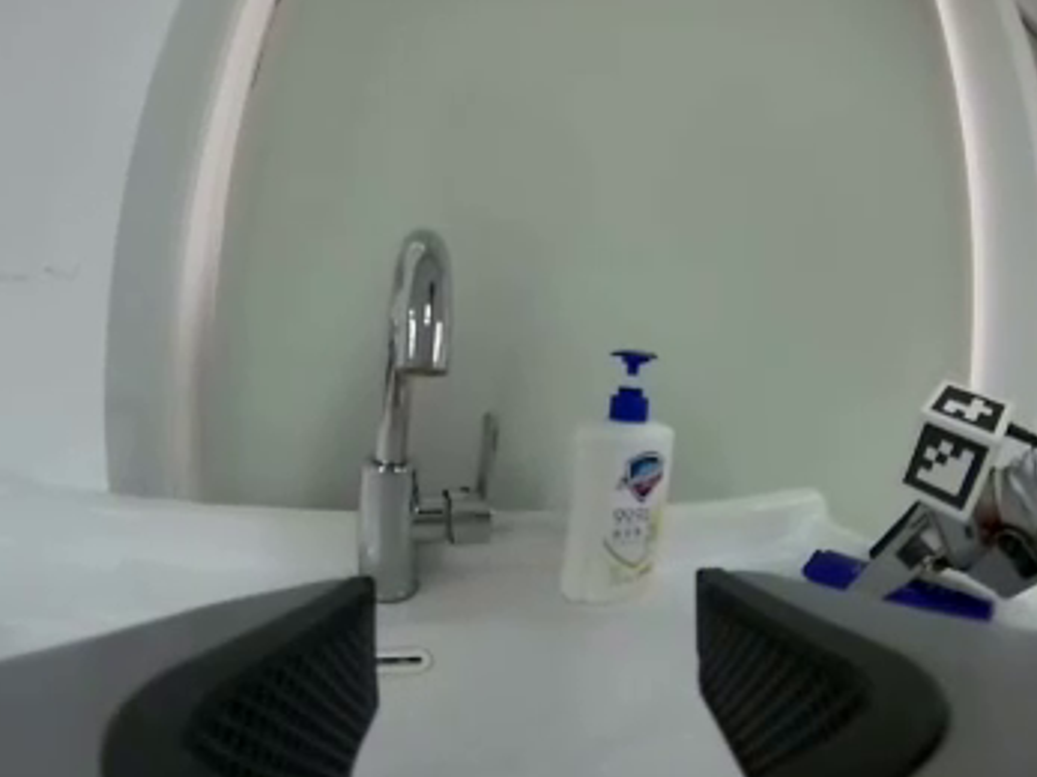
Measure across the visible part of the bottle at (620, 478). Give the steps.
Physical size ≈ 19.6 cm
Opposite edges: (609, 601), (632, 351)
Size in pixels = √((632 - 609)² + (601 - 351)²) = 251 px
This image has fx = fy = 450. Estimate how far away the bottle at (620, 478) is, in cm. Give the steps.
Distance from the camera = focal length × physical size / size in pixels = 450 × 19.6 / 251 = 35.1 cm
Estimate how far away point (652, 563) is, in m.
0.344
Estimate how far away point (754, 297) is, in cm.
62.4
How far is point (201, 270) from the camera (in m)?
0.436
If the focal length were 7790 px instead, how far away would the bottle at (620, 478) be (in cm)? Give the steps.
Distance from the camera = focal length × physical size / size in pixels = 7790 × 19.6 / 251 = 608.3 cm
